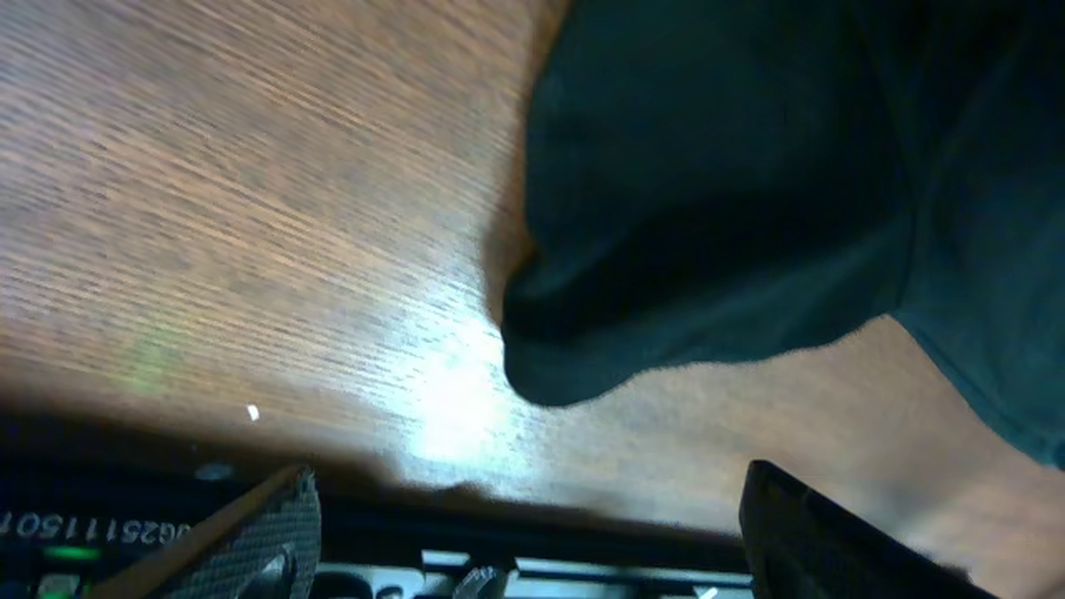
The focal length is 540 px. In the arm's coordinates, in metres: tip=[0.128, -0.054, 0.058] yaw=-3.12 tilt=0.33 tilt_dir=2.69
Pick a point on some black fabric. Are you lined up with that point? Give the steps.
Black fabric: pixel (796, 150)
Going straight down, the gripper lands at: (454, 277)
Offset right in the picture ≈ 0.099 m
Offset up in the picture ≈ 0.031 m
Picture right, in the arm's axes = (cos(yaw), sin(yaw)) = (cos(-3.12), sin(-3.12)) = (-1.000, -0.022)
Picture up, in the arm's axes = (-sin(yaw), cos(yaw)) = (0.022, -1.000)
Move = offset right × picture right + offset up × picture up = 0.099 × (-1.000, -0.022) + 0.031 × (0.022, -1.000) = (-0.098, -0.033) m
New position = tip + move = (0.128, -0.054) + (-0.098, -0.033) = (0.030, -0.087) m
Length of the move = √((-0.098)² + (-0.033)²) = 0.103 m
Lined up (within 0.02 m)? 0.103 ≥ 0.02, so no
